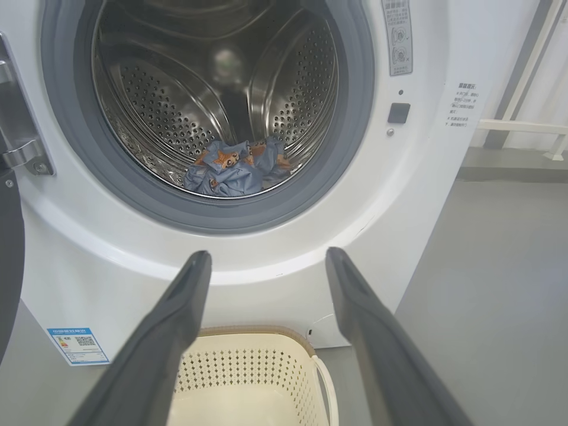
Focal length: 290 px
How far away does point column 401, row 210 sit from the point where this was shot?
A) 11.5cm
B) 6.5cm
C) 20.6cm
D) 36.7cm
D

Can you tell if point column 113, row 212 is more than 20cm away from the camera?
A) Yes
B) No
A

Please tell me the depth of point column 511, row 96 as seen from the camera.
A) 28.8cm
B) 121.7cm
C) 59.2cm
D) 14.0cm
B

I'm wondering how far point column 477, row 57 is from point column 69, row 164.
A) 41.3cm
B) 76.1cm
A

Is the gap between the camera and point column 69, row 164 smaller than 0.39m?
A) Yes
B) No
A

